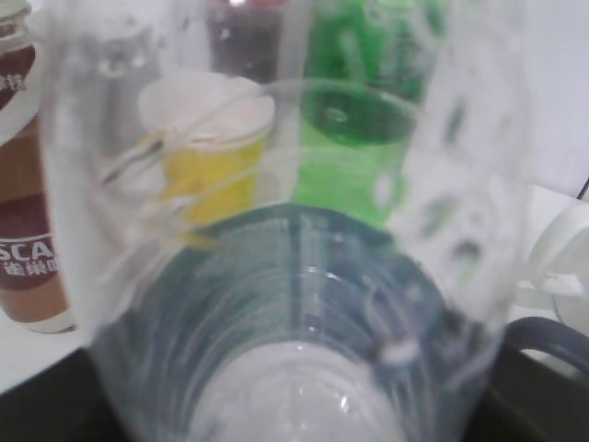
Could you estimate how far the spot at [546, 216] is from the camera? Around 11.9 in
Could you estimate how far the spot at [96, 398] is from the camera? Around 2.6 in
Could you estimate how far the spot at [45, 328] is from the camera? Around 7.8 in
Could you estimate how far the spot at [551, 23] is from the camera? Around 11.2 in
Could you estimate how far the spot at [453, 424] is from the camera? Around 2.8 in
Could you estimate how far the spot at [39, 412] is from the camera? Around 2.4 in
